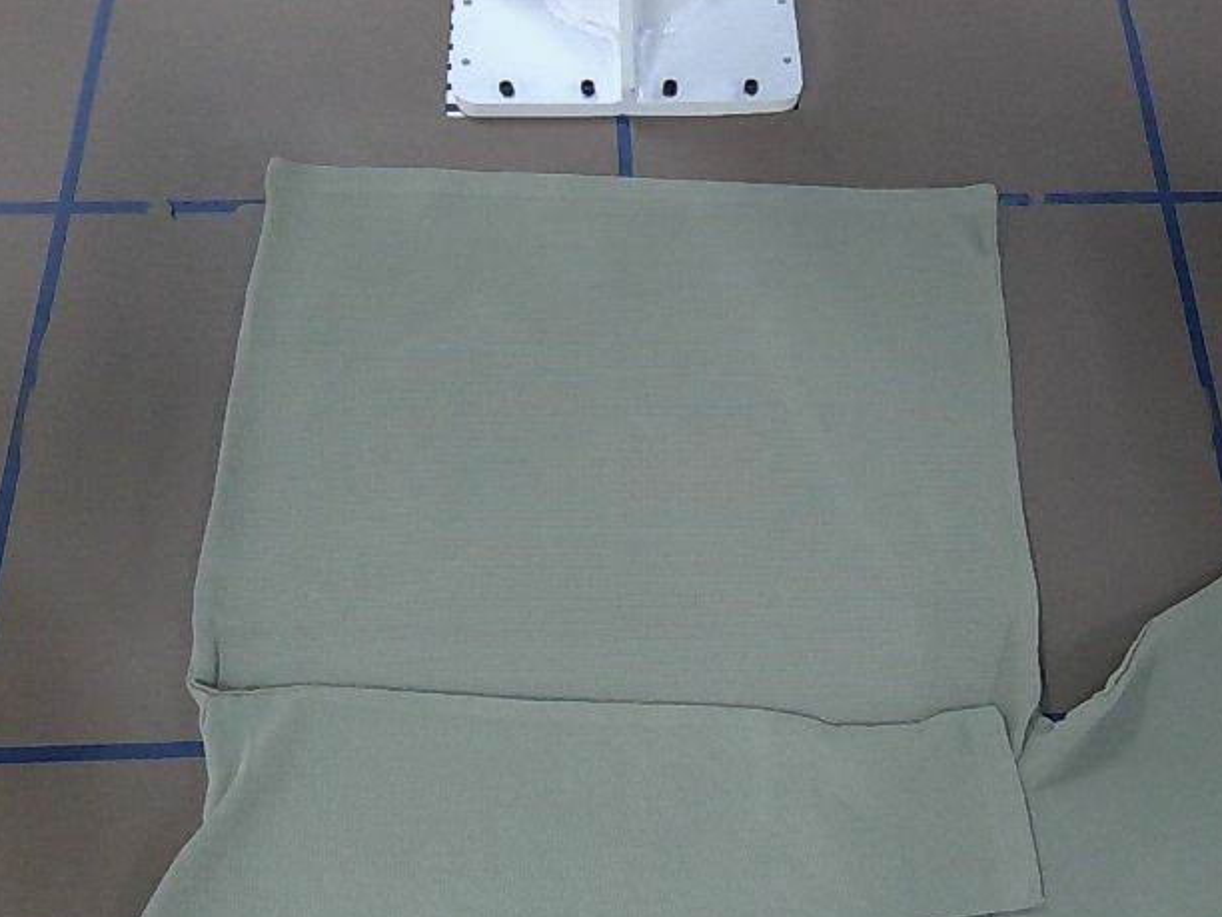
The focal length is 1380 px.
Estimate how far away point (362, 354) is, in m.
0.931
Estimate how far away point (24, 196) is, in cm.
97.4
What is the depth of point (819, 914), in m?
0.788
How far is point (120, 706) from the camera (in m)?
0.825
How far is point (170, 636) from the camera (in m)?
0.846
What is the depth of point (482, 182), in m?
0.996
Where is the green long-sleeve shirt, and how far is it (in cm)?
(643, 814), 80.8 cm
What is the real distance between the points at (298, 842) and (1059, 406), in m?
0.564
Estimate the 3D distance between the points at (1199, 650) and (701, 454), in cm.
34.2
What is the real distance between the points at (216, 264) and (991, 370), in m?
0.544
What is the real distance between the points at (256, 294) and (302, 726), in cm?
31.4
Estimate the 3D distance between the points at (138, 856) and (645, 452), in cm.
39.0
